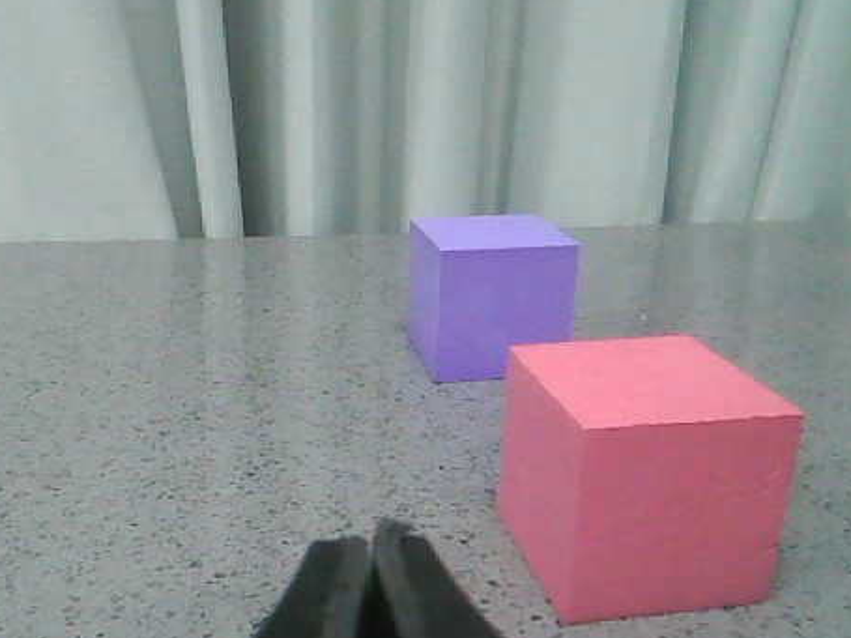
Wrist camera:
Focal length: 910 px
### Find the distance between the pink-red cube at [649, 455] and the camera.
232 millimeters

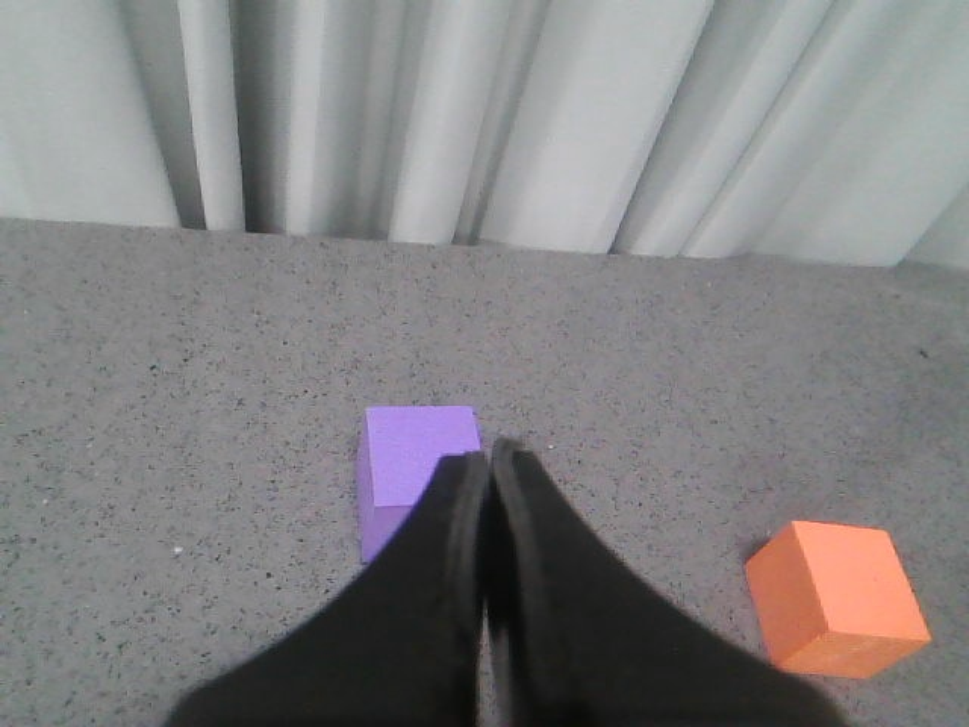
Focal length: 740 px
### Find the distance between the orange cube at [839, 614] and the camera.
381 millimeters

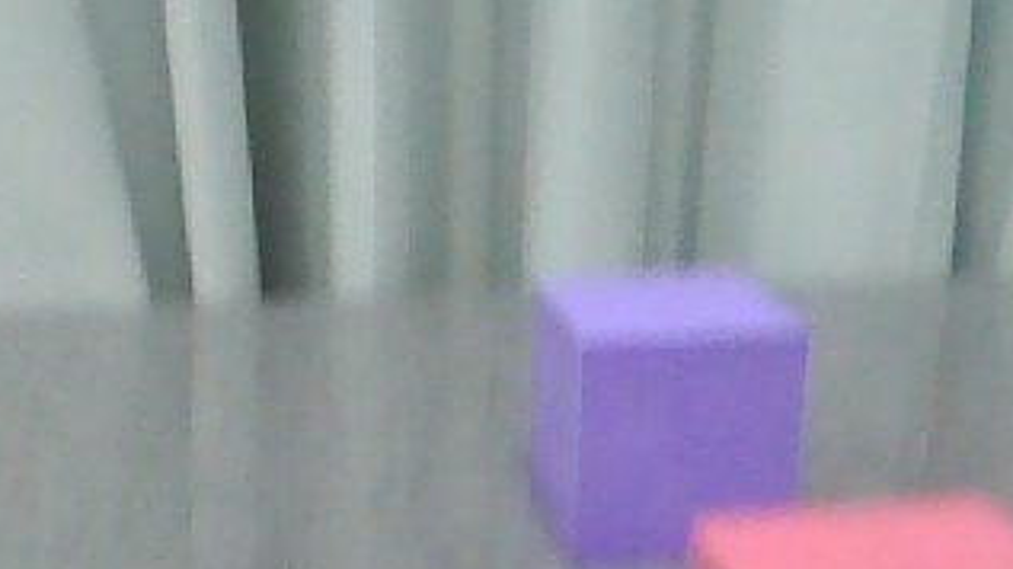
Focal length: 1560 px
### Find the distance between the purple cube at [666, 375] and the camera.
401 millimeters

